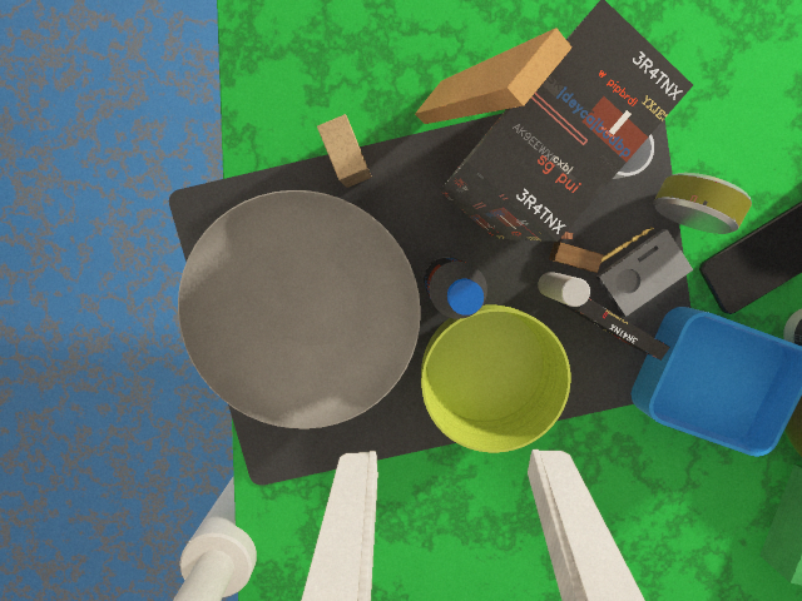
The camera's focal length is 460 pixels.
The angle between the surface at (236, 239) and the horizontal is 46 deg.
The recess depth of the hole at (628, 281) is 0.8 centimeters.
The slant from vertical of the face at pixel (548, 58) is 74 deg.
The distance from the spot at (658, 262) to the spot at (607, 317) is 11.1 centimeters.
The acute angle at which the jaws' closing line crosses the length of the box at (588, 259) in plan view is 17 deg.
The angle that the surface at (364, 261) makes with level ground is 29 deg.
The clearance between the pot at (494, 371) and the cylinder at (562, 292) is 3.0 centimeters.
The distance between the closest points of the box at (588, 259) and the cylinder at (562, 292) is 1.3 centimeters.
